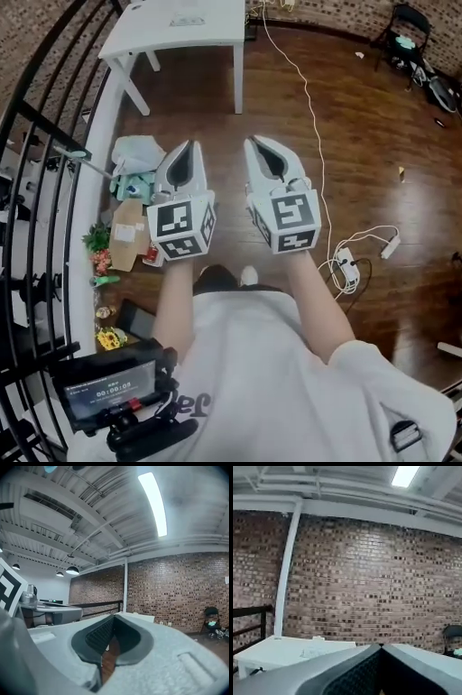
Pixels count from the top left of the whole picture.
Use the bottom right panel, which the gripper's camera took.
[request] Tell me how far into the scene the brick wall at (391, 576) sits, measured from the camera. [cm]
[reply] Approximately 218.1 centimeters
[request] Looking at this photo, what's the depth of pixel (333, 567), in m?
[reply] Approximately 2.175 meters
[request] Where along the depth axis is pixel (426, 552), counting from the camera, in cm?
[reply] Approximately 224.1 centimeters
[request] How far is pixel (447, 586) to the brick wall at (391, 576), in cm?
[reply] Approximately 98.8 centimeters
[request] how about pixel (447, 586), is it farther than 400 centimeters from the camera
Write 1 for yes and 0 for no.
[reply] 0
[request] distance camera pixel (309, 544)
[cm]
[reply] Approximately 220.2 centimeters
